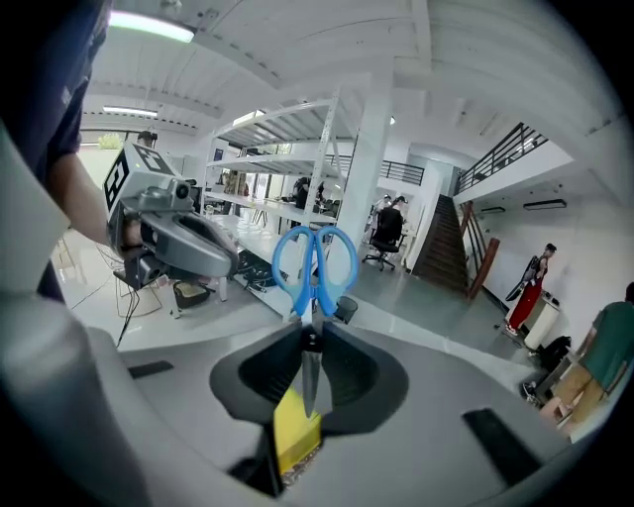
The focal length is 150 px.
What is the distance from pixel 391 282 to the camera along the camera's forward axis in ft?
7.11

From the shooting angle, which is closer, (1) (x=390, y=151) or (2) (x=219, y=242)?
(2) (x=219, y=242)

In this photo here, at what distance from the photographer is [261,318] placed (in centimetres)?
132.5

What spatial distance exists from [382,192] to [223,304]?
6984 millimetres

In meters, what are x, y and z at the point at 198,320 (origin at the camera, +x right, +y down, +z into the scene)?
(-1.055, 0.633, 1.071)

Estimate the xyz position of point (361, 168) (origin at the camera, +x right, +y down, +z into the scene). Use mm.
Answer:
(402, -723, 1201)

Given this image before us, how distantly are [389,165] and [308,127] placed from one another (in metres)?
6.19

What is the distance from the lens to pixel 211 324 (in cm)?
108.7

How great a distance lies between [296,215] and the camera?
1036 millimetres

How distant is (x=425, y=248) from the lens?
2576 mm

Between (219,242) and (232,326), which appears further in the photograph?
(232,326)

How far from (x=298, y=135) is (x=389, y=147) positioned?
6.26m

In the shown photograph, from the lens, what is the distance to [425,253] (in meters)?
2.59

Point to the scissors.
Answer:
(313, 261)

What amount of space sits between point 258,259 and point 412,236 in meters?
3.15

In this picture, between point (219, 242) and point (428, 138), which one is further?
point (428, 138)

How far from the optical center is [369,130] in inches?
42.59

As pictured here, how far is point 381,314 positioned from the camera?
1.41 m
